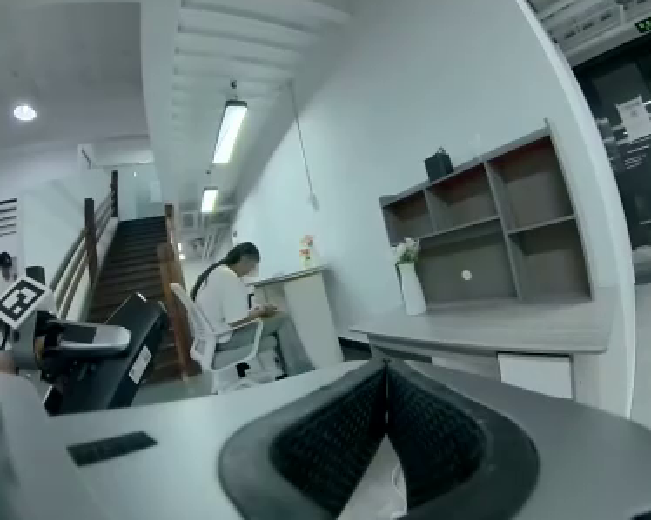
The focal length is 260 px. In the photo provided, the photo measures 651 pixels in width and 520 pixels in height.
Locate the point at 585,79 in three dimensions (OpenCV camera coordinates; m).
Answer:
(2.835, -2.058, 1.604)

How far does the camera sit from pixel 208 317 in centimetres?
152.7

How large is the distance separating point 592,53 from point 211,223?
20.338 ft

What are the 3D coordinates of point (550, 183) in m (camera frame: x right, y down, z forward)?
(0.778, -0.261, 0.674)

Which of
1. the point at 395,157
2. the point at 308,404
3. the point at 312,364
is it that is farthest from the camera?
the point at 312,364

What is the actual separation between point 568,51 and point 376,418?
3665mm

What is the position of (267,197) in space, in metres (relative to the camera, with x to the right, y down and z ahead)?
(-0.759, -0.784, 3.354)

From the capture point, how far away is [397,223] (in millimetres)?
1356

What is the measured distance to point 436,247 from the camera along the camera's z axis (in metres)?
1.23

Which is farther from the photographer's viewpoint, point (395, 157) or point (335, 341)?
point (335, 341)

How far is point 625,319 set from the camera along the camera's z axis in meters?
0.53

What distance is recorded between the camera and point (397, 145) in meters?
1.30

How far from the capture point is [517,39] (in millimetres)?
618

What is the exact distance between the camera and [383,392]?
0.10m

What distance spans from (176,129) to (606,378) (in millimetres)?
4046

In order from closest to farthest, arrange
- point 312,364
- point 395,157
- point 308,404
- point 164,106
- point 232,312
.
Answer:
point 308,404, point 395,157, point 232,312, point 312,364, point 164,106

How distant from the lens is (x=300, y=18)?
163.3 cm

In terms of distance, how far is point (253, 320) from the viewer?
5.270 ft

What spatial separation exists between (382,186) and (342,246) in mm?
639

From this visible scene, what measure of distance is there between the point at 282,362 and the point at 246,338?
0.34m

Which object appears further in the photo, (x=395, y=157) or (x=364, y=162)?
(x=364, y=162)

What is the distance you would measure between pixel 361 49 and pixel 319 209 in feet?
4.13

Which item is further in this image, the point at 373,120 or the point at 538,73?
the point at 373,120
